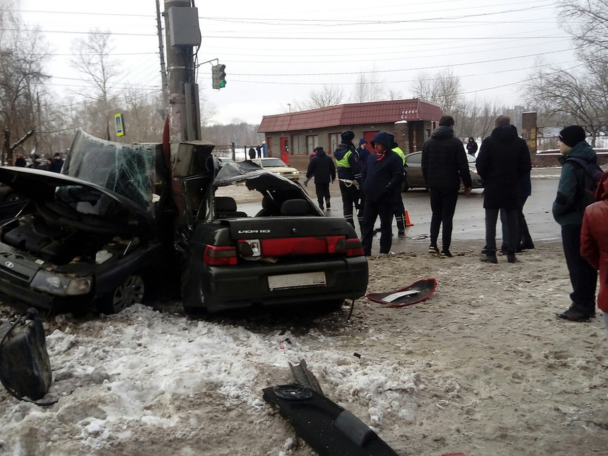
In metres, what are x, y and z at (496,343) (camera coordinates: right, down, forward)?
(1.57, 0.94, 4.77)

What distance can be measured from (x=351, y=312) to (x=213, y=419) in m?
2.46

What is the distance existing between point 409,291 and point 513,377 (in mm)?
2334

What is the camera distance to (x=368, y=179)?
8250 mm

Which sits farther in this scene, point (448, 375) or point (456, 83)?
point (456, 83)

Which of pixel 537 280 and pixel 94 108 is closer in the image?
pixel 537 280

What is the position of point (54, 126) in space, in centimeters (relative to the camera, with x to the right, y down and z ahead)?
(-1957, -797, 4588)

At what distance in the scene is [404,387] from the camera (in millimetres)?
3793

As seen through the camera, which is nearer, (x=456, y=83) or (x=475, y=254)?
(x=475, y=254)

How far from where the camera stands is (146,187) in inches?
229

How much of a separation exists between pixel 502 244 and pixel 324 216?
12.6 ft

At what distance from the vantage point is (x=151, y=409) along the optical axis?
346 cm

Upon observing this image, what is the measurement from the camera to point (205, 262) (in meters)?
4.85

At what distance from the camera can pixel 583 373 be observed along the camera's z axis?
4102mm

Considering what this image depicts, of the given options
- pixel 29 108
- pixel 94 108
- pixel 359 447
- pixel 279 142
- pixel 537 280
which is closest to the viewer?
pixel 359 447

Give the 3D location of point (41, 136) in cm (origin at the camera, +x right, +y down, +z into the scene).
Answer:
(-1790, -623, 3984)

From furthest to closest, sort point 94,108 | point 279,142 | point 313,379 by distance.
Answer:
point 94,108 > point 279,142 > point 313,379

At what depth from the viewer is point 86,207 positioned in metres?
5.62

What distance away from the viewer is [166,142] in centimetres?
632

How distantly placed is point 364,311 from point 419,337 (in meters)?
0.91

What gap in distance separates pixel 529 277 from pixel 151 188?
4377mm

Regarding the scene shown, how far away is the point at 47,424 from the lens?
10.3ft

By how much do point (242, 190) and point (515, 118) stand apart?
93.0 feet
